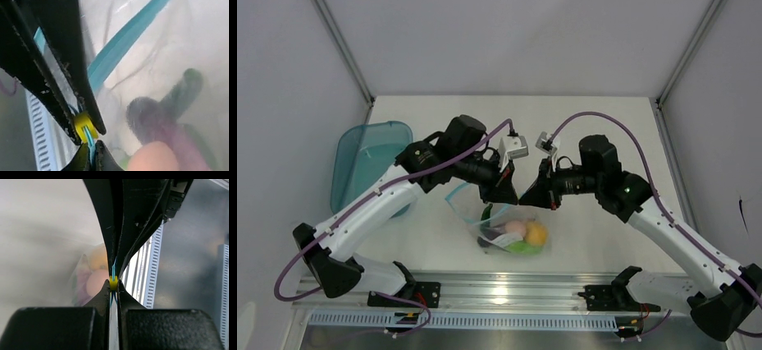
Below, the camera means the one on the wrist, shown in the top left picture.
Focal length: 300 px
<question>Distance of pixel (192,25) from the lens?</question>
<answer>46.8 cm</answer>
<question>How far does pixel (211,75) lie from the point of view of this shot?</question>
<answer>42.8 cm</answer>
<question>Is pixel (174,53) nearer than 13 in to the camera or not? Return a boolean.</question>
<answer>false</answer>
